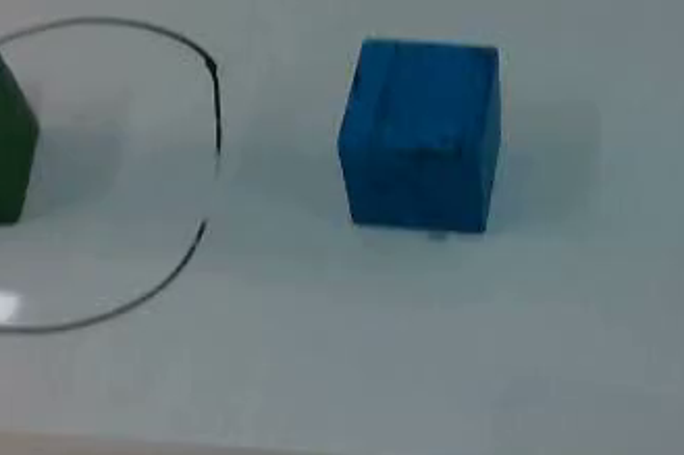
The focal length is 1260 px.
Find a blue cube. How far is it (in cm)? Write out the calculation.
Pixel: (423, 125)
Edge pixels: (414, 227), (426, 44)
Size in the image = √((426 - 414)² + (227 - 44)²) = 183 px
True size ≈ 6.4 cm
Depth = focal length × true size / size in the image = 1260 × 6.4 / 183 = 44.1 cm
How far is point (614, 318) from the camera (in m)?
0.426
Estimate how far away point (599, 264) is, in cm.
43.9
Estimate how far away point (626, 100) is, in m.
0.483
